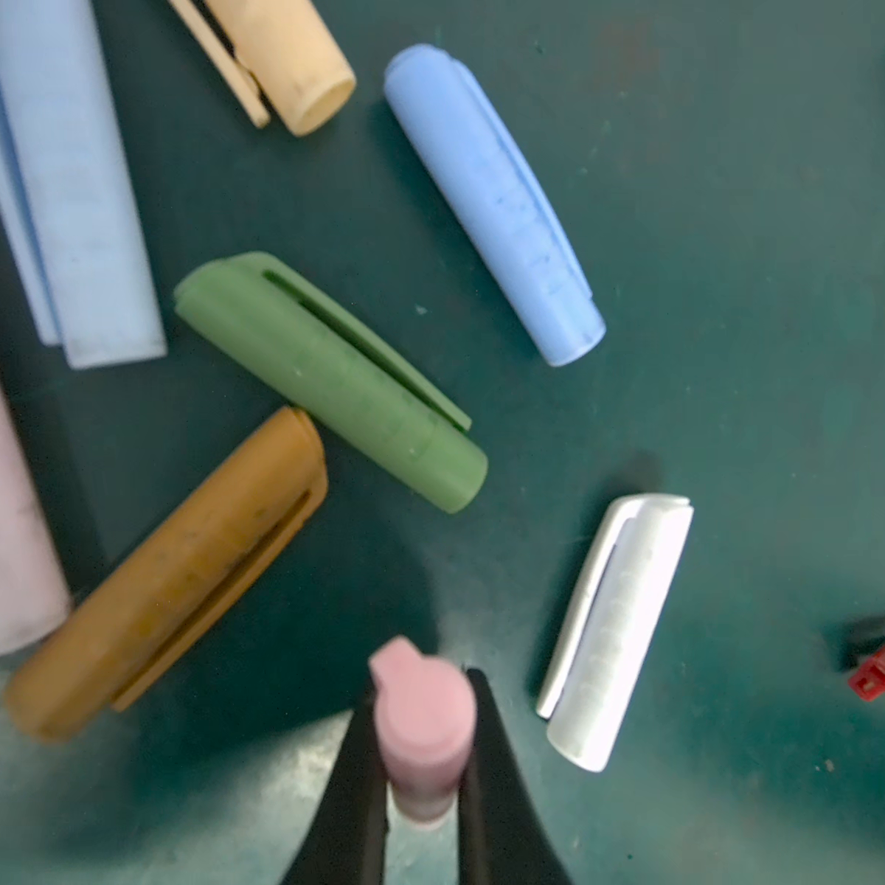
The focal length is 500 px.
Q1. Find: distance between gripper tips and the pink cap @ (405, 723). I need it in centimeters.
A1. 3.5 cm.

